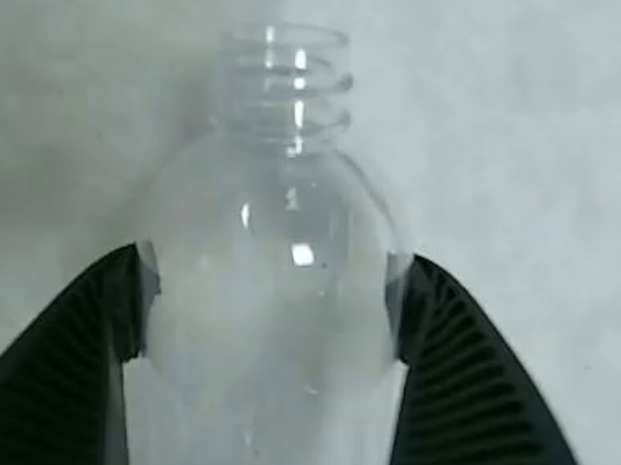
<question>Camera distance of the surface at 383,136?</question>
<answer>Depth: 0.119 metres.</answer>
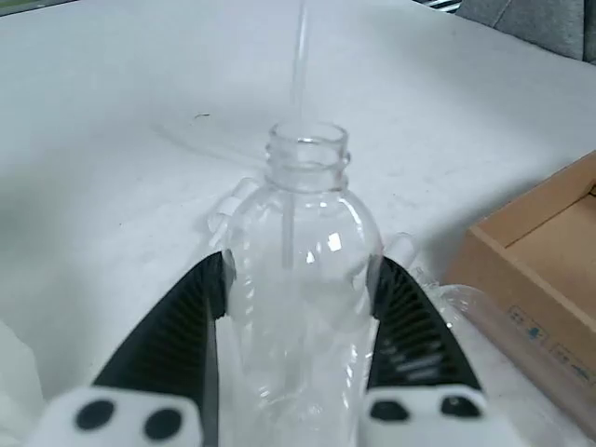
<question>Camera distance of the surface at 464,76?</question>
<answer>Depth: 0.482 metres.</answer>
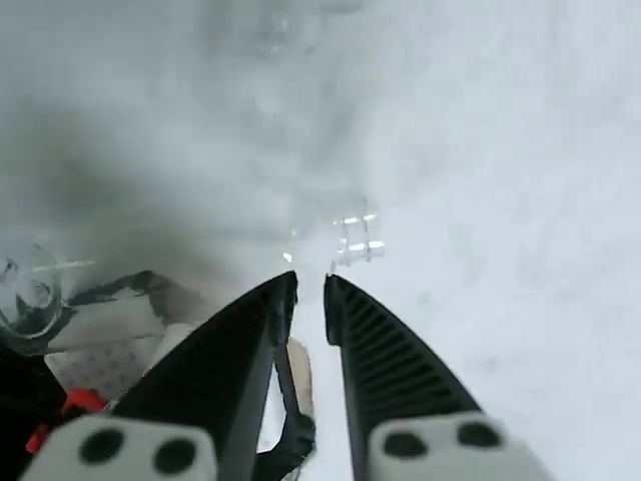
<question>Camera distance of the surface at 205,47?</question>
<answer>Depth: 0.133 metres.</answer>
